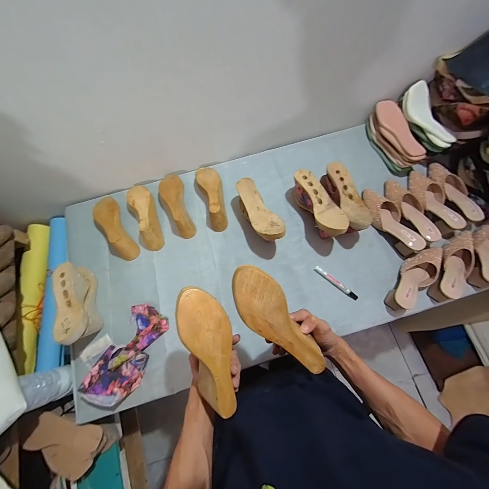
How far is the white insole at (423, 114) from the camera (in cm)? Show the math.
Opposite edges: (409, 87), (443, 150)
Physical size parallel to the image plane ≈ 23.8 cm
Apparent size = sqrt((443 - 409)^2 + (150 - 87)^2) = 72 px
Focal length ≈ 230 px
Distance from the camera = focal length * physical size / apparent size = 230 * 23.8 / 72 = 76.0 cm
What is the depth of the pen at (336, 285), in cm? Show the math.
Opposite edges: (315, 267), (357, 299)
Physical size parallel to the image plane ≈ 16.4 cm
Apparent size = sqrt((357 - 315)^2 + (299 - 267)^2) = 53 px
Distance from the camera = focal length * physical size / apparent size = 230 * 16.4 / 53 = 71.2 cm
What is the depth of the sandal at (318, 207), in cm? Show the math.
Opposite edges: (296, 171), (341, 234)
Physical size parallel to the image plane ≈ 24.6 cm
Apparent size = sqrt((341 - 296)^2 + (234 - 171)^2) = 77 px
Distance from the camera = focal length * physical size / apparent size = 230 * 24.6 / 77 = 73.5 cm
